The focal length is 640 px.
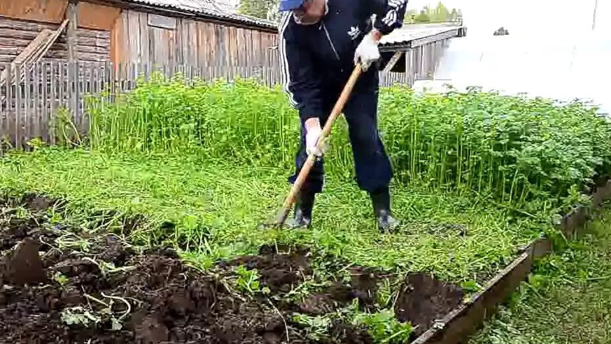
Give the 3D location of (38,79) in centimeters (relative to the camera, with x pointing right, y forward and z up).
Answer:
(-326, 798, 113)

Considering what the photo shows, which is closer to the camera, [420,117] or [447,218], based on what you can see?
[447,218]

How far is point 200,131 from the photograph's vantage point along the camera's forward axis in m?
7.40

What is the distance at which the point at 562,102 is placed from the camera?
7.94 meters

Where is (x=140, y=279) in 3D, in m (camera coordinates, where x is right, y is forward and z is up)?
(-0.75, 2.95, -0.49)

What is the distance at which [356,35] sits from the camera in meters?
4.10

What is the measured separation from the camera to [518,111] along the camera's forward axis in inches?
218

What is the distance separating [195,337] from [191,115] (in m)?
5.15

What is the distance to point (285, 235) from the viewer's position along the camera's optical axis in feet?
12.3

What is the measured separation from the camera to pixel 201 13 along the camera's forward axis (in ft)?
49.1

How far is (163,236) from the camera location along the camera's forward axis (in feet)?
12.8

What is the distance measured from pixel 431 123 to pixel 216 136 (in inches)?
103

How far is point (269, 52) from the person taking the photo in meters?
17.3

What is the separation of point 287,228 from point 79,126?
5478 millimetres

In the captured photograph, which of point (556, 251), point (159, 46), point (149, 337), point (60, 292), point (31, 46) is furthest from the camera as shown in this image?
point (159, 46)

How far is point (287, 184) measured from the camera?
18.9ft

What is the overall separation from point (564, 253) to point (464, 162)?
130 cm

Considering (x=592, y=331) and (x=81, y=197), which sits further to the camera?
(x=81, y=197)

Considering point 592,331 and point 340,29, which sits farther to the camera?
point 340,29

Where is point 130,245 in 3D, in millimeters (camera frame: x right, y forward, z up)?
(-969, 3627, -406)

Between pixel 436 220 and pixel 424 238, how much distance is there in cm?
59

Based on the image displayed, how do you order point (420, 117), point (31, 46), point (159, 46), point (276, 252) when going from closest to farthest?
1. point (276, 252)
2. point (420, 117)
3. point (31, 46)
4. point (159, 46)

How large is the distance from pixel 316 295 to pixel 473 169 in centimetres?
276
